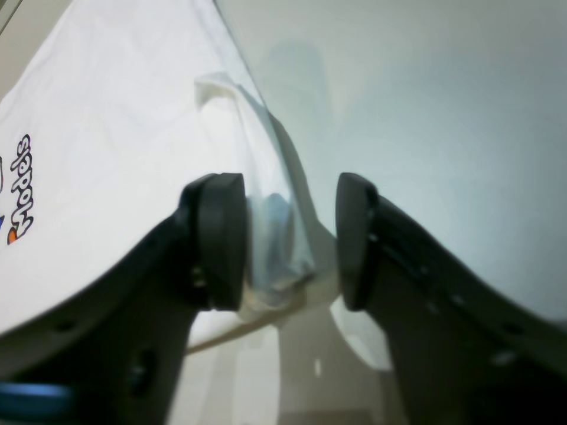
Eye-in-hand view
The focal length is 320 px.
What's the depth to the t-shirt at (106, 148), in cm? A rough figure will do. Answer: Approx. 25 cm
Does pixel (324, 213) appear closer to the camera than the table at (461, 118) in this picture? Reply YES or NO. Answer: NO
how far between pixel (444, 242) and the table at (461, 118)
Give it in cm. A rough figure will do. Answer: Approx. 5 cm
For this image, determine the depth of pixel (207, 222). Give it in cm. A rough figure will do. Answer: Approx. 9 cm
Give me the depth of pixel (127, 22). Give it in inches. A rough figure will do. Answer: Approx. 10 in
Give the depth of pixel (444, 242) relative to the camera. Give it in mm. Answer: Approx. 115 mm
